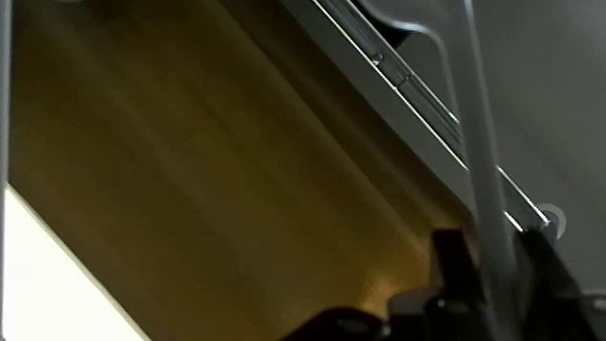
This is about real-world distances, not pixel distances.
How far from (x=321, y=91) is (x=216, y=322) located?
743 mm

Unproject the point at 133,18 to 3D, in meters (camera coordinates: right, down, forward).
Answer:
(-0.392, -0.352, 1.691)

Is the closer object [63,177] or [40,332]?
[40,332]

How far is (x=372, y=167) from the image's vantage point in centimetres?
176.9

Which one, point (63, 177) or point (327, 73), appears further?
point (327, 73)

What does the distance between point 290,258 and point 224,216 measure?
17.0 centimetres

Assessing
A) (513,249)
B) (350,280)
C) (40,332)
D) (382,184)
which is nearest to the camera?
(513,249)

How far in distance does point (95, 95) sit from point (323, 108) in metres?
0.596

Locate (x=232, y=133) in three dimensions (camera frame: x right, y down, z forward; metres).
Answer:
(-0.158, -0.083, 1.640)

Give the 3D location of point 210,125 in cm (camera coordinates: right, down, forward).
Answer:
(-20.6, -10.1, 162.4)

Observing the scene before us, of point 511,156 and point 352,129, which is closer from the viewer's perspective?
point 352,129

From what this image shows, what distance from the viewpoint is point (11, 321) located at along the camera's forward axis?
1.190m

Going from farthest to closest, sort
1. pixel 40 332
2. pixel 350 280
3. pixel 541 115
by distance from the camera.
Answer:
pixel 541 115, pixel 350 280, pixel 40 332

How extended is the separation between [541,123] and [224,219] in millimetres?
1420

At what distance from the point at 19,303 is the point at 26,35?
1.774 feet

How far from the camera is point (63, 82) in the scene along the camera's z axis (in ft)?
4.694

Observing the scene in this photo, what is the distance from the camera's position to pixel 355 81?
1.951m

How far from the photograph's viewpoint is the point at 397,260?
5.308 feet

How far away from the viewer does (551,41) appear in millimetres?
2294

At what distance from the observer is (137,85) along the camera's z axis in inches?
61.26

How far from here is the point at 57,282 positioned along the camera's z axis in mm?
1269

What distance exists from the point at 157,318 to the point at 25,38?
2.016 ft

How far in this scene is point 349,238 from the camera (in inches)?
63.86
